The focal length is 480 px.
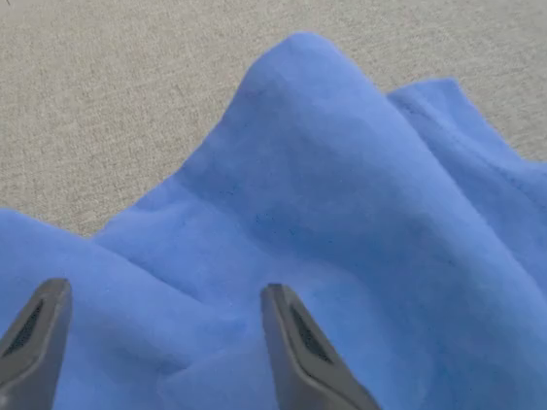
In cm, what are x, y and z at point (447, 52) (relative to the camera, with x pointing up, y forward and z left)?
(5.7, 20.8, -6.3)

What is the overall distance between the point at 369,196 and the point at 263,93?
0.041 metres

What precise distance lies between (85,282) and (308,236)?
0.062 meters

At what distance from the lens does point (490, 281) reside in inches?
4.37

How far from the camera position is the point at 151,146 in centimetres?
18.0

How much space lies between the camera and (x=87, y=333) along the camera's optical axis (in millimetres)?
123

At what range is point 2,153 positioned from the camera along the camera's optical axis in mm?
182

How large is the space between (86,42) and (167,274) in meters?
0.152

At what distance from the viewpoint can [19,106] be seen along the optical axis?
0.663ft

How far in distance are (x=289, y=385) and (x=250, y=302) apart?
0.157 ft

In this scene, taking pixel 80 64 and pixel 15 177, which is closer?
pixel 15 177

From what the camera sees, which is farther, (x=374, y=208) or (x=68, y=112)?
(x=68, y=112)

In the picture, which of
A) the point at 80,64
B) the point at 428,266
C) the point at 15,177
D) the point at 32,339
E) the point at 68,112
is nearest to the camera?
the point at 32,339

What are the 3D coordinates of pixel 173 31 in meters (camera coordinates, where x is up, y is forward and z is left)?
(0.082, 0.230, 0.047)

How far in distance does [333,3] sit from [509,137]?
10.0 centimetres

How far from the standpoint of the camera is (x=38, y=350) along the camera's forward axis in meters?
0.076

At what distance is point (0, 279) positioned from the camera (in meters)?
0.130

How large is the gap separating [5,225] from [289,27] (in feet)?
0.486

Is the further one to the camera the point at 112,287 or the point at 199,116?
the point at 199,116

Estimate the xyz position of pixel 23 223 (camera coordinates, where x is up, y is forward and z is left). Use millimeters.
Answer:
(-5, 136, 76)

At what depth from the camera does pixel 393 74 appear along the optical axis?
0.200m

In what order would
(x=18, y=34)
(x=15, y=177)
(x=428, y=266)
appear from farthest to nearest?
(x=18, y=34)
(x=15, y=177)
(x=428, y=266)

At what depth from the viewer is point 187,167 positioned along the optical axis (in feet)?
0.508
